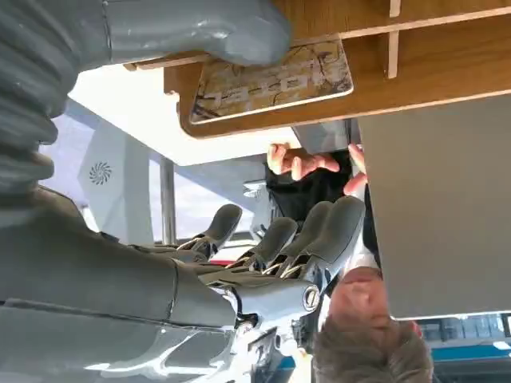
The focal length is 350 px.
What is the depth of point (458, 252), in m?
0.291
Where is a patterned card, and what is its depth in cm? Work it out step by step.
Position in the image: (276, 78)
Endpoints: (196, 94), (348, 65)
Span in the image = √((348 - 196)² + (94 - 65)²) = 155 px
Physical span ≈ 5.4 cm
Distance from the camera = focal length · physical span / span in the image = 350 · 5.4 / 155 = 12.2 cm
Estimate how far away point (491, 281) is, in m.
0.279
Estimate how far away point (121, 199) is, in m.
1.314
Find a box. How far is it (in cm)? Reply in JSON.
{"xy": [469, 56], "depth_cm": 14.4}
